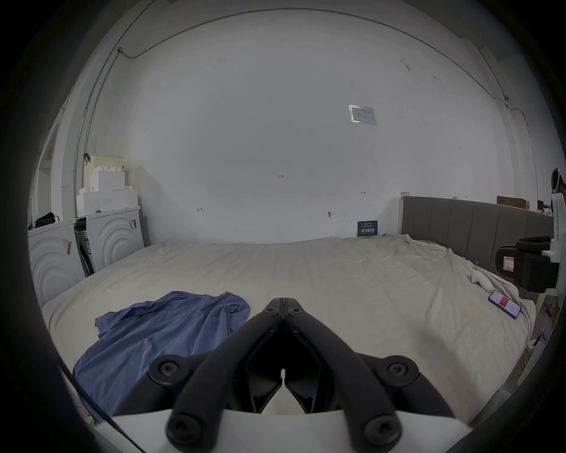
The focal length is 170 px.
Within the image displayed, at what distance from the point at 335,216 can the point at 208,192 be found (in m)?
0.953

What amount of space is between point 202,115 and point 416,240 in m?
1.771

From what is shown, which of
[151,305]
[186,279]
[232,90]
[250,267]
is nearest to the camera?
[151,305]

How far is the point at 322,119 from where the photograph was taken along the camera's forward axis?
1.041 meters

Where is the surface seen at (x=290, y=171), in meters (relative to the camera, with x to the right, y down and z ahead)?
(0.048, -0.386, 1.123)

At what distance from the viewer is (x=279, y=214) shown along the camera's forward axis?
1.178 metres

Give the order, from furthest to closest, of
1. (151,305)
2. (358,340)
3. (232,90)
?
(232,90)
(151,305)
(358,340)

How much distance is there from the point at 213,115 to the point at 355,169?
1.169 m

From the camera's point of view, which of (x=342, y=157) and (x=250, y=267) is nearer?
(x=250, y=267)

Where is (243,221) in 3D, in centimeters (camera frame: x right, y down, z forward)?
(-28.8, -3.9, 119.4)

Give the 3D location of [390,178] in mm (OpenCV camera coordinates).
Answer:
(839, -379, 1104)

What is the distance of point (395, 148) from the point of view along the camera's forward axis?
1.055 metres

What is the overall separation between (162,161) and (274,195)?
1.031 metres

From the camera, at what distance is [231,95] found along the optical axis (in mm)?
1008

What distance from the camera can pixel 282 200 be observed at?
116.1 cm

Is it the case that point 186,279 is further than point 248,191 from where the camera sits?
No

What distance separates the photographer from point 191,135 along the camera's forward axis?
42.37 inches

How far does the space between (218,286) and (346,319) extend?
1.453ft

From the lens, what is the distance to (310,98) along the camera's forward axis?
1006 millimetres

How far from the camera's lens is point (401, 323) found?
312 millimetres

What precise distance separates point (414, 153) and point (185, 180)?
1909mm

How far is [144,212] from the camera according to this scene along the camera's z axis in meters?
1.204

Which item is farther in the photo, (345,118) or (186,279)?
(345,118)
